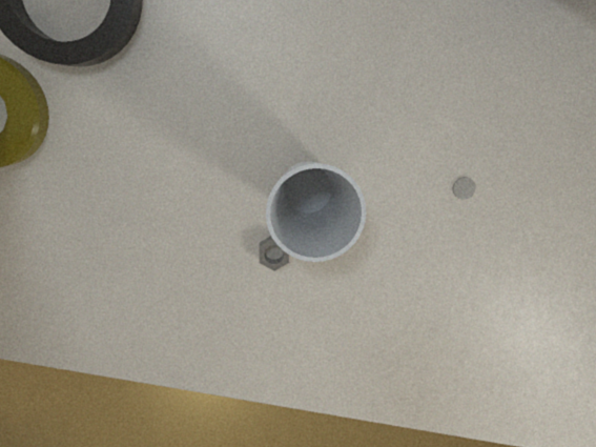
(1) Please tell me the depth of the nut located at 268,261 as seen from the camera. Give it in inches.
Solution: 17.0 in
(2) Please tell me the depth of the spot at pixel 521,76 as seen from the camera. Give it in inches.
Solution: 16.3 in
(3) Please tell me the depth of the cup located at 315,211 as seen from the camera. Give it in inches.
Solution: 16.9 in
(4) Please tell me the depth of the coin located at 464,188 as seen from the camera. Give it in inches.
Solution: 17.0 in
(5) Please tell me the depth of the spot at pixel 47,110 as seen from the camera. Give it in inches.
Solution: 15.9 in
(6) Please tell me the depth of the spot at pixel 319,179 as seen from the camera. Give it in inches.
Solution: 16.6 in
